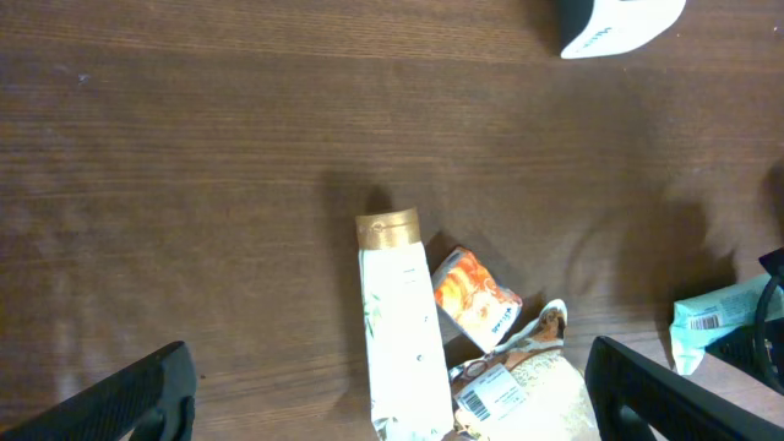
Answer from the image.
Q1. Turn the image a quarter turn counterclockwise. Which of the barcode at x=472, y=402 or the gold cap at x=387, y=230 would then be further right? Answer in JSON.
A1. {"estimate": "the barcode"}

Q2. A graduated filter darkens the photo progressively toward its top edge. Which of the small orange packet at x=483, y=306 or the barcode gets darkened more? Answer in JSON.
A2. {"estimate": "the small orange packet"}

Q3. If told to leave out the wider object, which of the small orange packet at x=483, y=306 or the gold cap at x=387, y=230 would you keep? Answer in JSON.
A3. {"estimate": "the gold cap"}

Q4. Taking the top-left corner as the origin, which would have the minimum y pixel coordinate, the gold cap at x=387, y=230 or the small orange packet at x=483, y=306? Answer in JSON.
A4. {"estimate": "the gold cap"}

